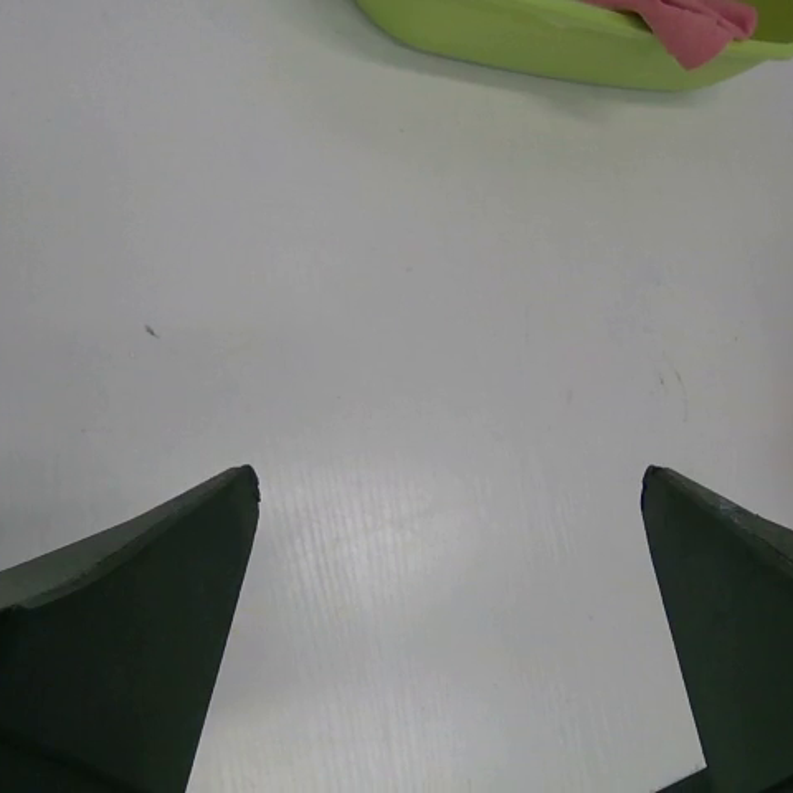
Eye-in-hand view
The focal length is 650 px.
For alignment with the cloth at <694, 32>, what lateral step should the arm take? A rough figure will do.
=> 5 in right
